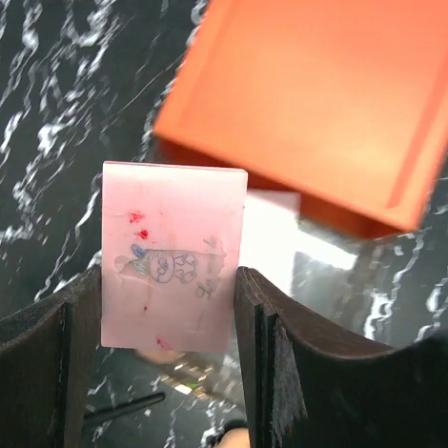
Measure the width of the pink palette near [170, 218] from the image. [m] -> Roughly 0.051 metres.
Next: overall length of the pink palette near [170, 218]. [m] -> Roughly 0.071 metres.
